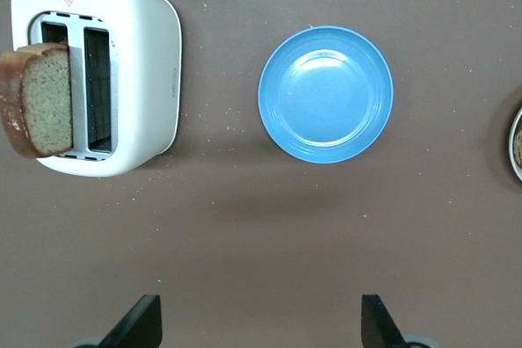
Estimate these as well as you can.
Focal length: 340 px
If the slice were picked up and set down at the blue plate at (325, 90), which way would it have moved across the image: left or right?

right

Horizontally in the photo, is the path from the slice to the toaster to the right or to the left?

right

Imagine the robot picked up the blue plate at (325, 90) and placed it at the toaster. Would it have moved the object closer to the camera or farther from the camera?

closer

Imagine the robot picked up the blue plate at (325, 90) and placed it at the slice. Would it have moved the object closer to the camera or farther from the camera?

closer

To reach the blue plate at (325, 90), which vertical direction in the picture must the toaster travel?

down

